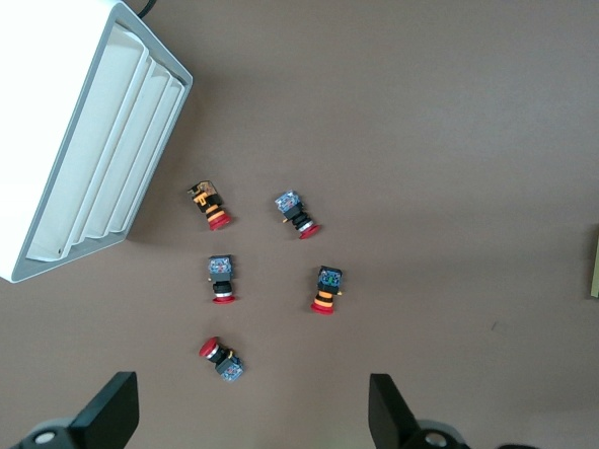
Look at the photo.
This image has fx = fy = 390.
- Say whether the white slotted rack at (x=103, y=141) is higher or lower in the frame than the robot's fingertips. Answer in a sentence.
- The white slotted rack at (x=103, y=141) is higher in the frame.
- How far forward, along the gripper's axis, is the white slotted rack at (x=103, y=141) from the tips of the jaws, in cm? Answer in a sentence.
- To be level with the white slotted rack at (x=103, y=141), the gripper must still advance 27.6cm.
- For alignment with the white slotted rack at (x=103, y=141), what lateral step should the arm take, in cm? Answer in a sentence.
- With respect to the gripper tips, the lateral displacement of the white slotted rack at (x=103, y=141) is 18.0cm left.
